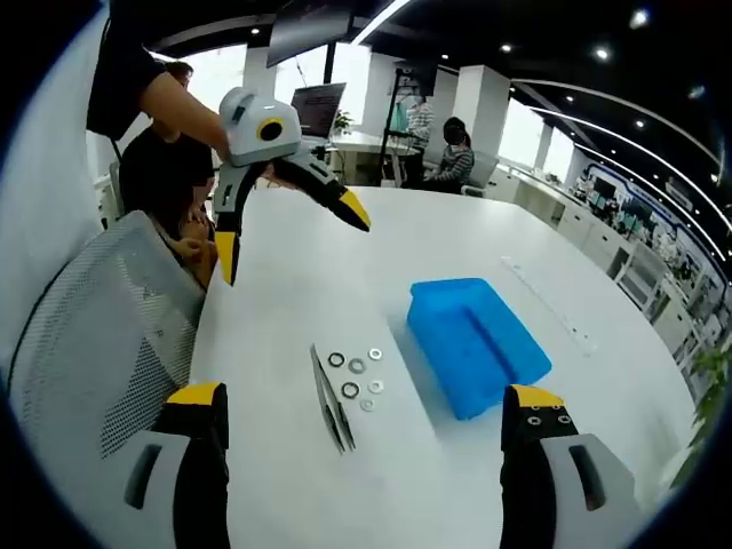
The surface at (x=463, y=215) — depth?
26.8 inches
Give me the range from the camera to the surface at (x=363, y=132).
148.7 inches
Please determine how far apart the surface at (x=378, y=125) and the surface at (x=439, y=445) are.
181.6 inches
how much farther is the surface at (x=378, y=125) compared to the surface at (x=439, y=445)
139.7 inches
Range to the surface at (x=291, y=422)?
7.3 inches
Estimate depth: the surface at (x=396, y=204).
26.2 inches
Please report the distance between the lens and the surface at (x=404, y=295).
13.8 inches
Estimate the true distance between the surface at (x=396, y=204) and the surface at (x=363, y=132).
155.7 inches
